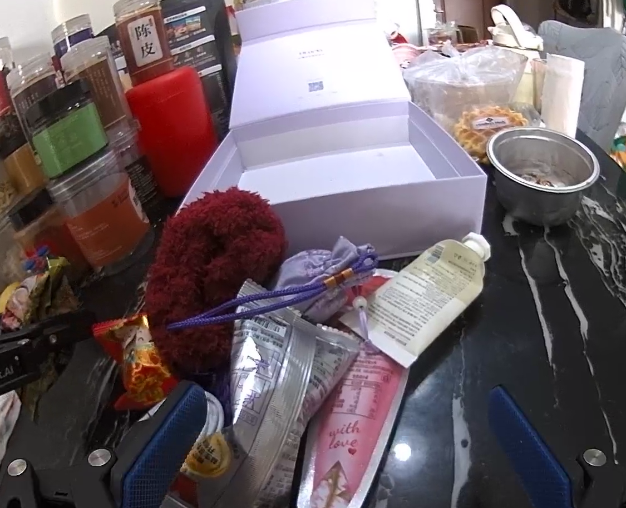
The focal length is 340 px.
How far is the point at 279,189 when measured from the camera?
1.172ft

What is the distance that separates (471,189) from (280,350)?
160 mm

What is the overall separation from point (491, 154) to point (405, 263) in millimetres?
115

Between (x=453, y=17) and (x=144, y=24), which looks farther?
(x=453, y=17)

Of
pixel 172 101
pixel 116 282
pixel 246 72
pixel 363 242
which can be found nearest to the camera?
pixel 363 242

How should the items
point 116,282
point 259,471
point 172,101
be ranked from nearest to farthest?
point 259,471 < point 116,282 < point 172,101

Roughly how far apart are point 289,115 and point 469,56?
241 mm

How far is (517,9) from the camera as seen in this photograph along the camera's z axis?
7.642ft

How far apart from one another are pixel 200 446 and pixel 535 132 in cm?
33.6

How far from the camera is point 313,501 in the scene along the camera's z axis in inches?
4.45

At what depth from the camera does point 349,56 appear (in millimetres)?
419

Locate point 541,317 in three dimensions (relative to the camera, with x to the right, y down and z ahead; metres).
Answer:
(0.139, 0.037, 0.173)

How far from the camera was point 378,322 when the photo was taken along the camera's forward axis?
0.180 meters

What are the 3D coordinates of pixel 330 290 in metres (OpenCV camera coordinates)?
(0.009, 0.019, 0.176)

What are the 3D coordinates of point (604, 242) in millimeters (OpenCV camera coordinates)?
(240, -16, 209)

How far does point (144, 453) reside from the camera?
68 millimetres

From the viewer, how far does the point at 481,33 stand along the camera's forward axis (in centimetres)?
285.4

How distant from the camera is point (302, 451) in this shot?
14.5 centimetres

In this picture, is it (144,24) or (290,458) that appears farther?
(144,24)

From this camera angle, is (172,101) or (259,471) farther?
(172,101)

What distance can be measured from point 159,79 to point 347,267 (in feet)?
1.063

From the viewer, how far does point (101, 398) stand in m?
0.191

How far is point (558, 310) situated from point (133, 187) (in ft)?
1.333
